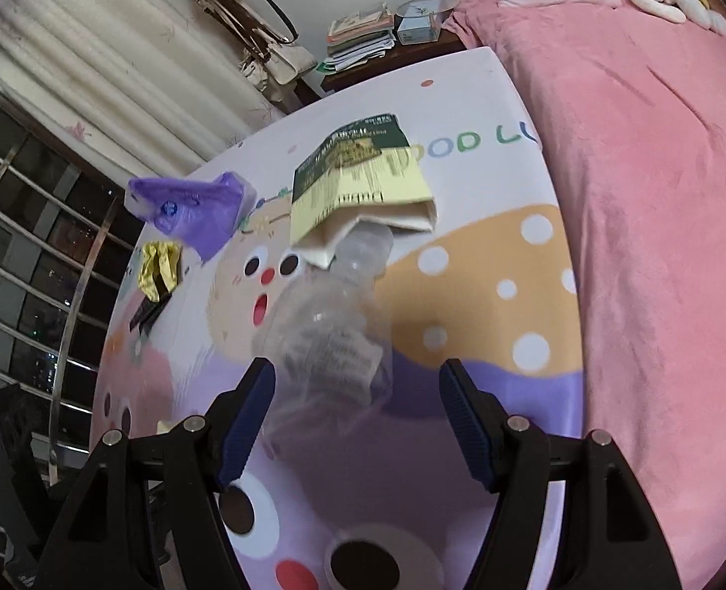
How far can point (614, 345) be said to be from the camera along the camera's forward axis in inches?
8.58

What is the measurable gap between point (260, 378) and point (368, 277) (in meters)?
0.095

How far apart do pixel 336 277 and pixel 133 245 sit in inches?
32.09

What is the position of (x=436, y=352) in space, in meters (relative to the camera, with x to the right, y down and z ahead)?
(0.035, 0.028, 0.143)

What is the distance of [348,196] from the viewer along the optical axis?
0.489 feet

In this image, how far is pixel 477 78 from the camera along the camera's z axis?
0.665 ft

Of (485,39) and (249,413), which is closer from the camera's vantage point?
(249,413)

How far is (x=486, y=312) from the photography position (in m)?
0.138

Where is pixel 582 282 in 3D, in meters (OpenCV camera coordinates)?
(0.236, -0.010, 0.268)

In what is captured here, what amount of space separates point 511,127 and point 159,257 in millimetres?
366

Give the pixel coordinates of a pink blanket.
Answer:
(654, 215)

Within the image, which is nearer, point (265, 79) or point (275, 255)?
point (275, 255)

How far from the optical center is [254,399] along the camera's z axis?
0.308 ft

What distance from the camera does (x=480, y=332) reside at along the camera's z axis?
136 mm

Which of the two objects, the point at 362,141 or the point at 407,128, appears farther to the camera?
the point at 407,128

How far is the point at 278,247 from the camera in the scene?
23.3 centimetres

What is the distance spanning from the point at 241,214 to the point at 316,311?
0.502 ft

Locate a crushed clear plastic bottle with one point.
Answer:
(331,344)

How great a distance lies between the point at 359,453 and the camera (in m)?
0.141
